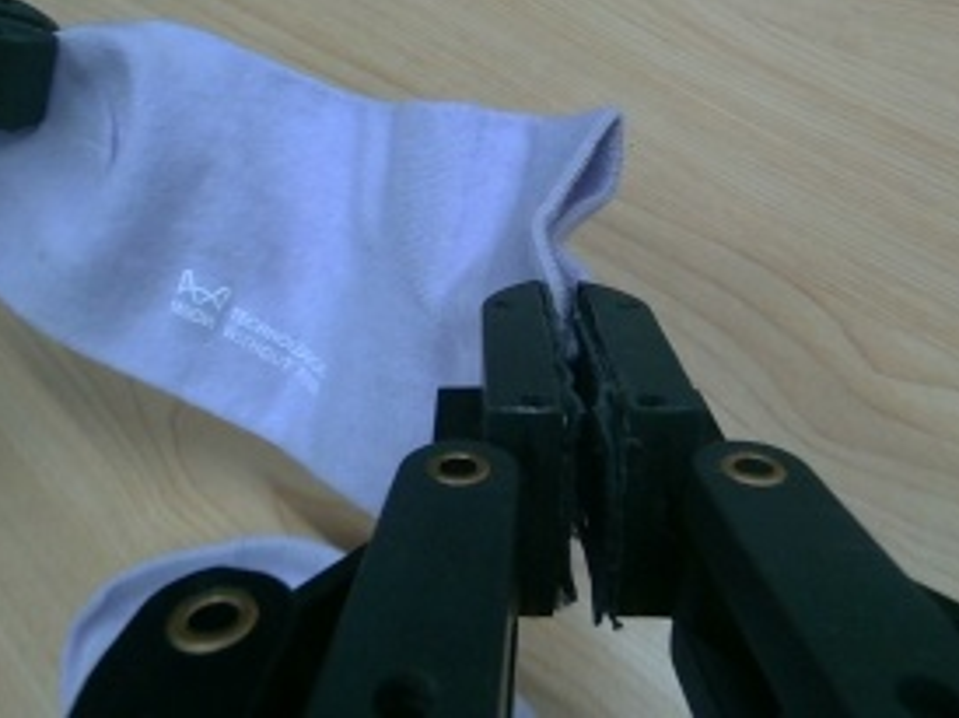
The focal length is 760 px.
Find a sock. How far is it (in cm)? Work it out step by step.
Location: (253, 229)
Opposite edges: (233, 422), (300, 75)
Size in the image = sqrt((300 - 233)**2 + (422 - 75)**2) = 353 px
Real size ~ 8.0 cm
Distance from the camera = focal length * real size / size in the image = 760 * 8.0 / 353 = 17.2 cm
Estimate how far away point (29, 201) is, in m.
0.169
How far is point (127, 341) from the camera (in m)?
0.171
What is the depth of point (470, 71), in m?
0.281
